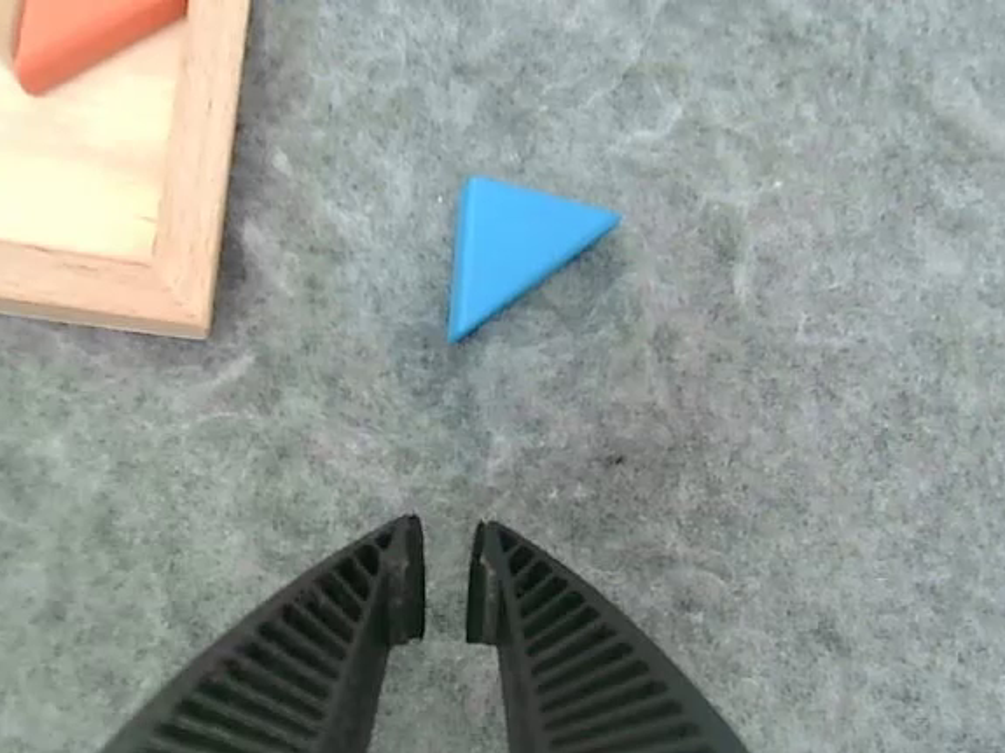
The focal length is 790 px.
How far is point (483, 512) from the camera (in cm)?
16.3
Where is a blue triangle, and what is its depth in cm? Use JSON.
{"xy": [512, 245], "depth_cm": 16.7}
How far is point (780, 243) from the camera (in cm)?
19.6
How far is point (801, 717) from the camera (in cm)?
17.8
